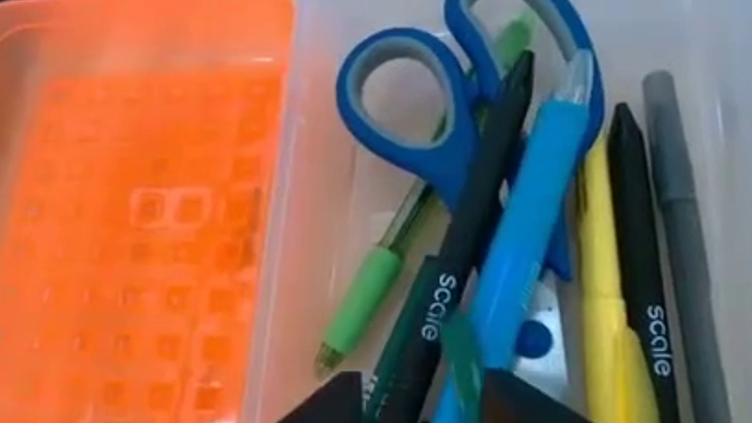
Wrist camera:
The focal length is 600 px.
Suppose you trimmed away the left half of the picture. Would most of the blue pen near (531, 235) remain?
Yes.
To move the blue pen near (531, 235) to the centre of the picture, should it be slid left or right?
Left.
